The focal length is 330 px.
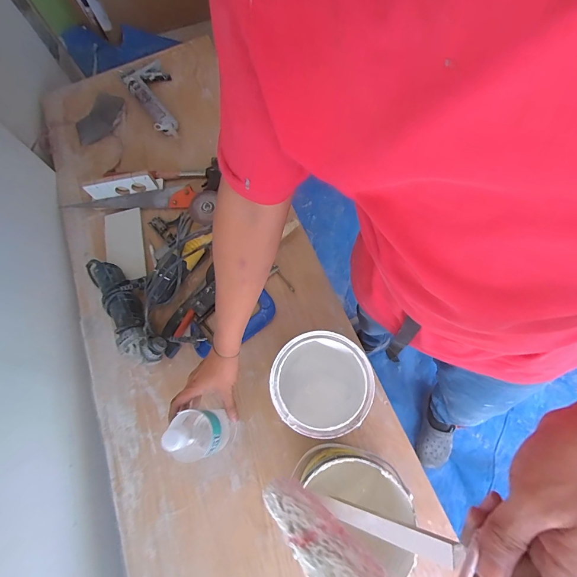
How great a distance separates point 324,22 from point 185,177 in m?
0.814

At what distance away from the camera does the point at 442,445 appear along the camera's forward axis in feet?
3.835

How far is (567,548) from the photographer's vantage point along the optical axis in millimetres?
191

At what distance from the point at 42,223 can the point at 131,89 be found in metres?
0.494

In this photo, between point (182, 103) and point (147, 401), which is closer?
point (147, 401)

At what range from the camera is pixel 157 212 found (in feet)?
2.994

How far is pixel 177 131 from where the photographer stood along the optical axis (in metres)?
1.019

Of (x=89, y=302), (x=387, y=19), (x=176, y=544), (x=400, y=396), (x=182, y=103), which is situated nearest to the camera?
(x=387, y=19)

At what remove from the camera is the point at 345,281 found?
1486 millimetres

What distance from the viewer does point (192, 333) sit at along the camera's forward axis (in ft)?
2.576

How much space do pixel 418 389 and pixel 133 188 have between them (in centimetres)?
118.3

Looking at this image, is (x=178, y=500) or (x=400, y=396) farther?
(x=400, y=396)

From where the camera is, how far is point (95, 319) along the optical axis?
82.1 cm

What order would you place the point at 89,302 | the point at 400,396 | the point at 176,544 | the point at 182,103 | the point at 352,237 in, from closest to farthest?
the point at 176,544
the point at 89,302
the point at 182,103
the point at 400,396
the point at 352,237

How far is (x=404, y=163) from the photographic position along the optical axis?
235 millimetres

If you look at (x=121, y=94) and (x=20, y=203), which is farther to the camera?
(x=121, y=94)

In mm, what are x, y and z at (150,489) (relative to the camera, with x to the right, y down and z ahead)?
(-279, 407, 671)

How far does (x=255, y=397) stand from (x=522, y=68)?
69.6 centimetres

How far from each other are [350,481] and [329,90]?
0.653 metres

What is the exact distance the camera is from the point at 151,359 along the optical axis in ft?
2.354

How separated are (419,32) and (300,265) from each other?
2.185 feet

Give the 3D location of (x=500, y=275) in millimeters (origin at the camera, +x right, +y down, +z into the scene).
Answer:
(163, -10, 254)

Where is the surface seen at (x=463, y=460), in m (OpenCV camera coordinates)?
(0.634, 0.624, 1.203)
